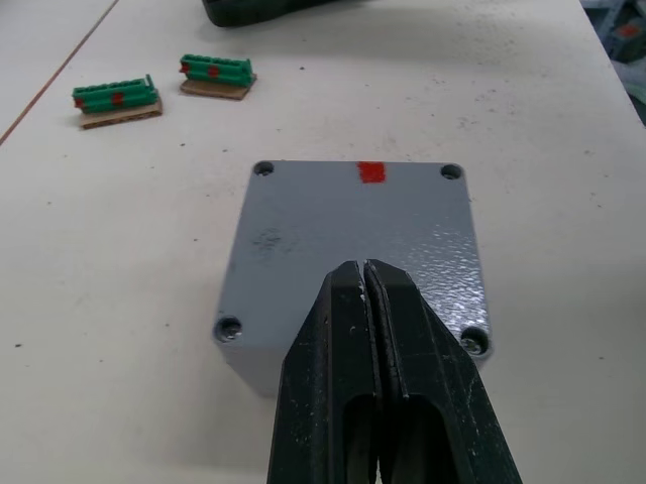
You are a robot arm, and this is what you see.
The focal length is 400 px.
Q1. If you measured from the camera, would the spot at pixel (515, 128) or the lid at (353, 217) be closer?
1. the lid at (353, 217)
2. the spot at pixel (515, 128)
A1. 1. the lid at (353, 217)

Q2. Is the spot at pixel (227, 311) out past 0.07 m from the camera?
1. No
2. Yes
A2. 2. Yes

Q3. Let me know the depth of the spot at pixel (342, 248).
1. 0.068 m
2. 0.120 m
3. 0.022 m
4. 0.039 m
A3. 2. 0.120 m

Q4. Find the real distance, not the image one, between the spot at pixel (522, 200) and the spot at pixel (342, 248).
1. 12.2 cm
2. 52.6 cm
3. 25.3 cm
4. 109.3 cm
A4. 1. 12.2 cm

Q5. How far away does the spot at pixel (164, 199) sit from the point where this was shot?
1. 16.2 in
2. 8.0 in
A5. 2. 8.0 in

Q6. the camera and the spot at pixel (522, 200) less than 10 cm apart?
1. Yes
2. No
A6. 2. No

